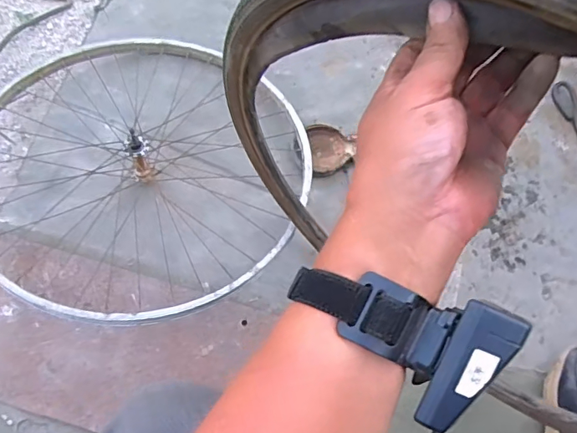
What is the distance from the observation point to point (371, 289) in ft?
0.788

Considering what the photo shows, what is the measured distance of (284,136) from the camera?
0.909 meters

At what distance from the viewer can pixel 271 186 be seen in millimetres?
711

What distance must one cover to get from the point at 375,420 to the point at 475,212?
0.120 m

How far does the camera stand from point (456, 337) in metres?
0.241

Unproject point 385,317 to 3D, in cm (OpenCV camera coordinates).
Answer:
(4.6, 4.9, 23.4)

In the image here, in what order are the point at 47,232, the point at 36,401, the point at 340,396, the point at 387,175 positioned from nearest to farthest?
the point at 340,396, the point at 387,175, the point at 36,401, the point at 47,232

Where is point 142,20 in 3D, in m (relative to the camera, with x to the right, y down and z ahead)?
(-0.294, -0.388, 1.006)

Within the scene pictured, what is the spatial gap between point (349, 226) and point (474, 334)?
0.082 meters

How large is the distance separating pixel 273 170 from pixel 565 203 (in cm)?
56.3

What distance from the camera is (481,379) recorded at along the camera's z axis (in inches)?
9.33

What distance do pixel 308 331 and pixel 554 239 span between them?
78.6cm

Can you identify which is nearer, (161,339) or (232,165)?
(161,339)

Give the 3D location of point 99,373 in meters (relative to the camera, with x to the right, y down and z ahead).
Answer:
(-0.305, 0.254, 0.748)

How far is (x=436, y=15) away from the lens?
277mm

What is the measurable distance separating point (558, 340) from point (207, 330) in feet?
1.940

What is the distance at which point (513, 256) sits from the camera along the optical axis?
0.876m

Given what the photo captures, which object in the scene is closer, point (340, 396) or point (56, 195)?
point (340, 396)

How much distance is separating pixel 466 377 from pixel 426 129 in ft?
0.407

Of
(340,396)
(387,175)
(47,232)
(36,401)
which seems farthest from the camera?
(47,232)

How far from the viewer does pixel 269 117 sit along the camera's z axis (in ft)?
3.085

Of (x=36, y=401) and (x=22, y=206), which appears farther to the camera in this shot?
(x=22, y=206)

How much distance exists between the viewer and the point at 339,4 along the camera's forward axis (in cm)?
33.1
